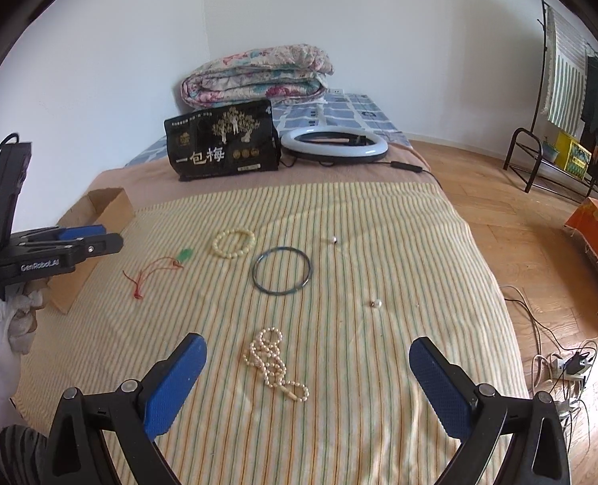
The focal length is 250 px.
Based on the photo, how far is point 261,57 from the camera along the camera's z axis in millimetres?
886

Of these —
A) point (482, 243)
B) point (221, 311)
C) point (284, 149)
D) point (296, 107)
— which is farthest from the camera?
point (296, 107)

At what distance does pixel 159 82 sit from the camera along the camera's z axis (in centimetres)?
84.8

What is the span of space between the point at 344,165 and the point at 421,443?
47.6 centimetres

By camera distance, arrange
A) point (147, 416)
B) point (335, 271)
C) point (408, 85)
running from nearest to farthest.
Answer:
point (147, 416) → point (335, 271) → point (408, 85)

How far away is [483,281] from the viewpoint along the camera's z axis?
9.92 inches

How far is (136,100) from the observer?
2.421 ft

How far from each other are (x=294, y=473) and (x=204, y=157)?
20.67 inches

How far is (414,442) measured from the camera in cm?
13.5

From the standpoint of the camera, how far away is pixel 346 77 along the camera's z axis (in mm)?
1314

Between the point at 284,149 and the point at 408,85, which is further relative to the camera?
the point at 408,85

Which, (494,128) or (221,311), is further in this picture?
(494,128)

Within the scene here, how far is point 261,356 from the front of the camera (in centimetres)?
20.9

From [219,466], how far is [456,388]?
7.66 inches

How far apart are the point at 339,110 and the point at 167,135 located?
786 mm

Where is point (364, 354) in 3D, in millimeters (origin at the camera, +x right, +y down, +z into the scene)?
(61, 102, 204)

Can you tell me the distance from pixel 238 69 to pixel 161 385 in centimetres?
125.0

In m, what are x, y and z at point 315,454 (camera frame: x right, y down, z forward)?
(0.012, 0.166, 0.139)

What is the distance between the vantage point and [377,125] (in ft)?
2.55

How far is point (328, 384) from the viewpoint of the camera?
185 millimetres

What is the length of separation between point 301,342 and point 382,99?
1.67 m

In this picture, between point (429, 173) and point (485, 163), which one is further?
point (485, 163)

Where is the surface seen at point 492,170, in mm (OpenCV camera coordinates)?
(1327, -537, 1255)
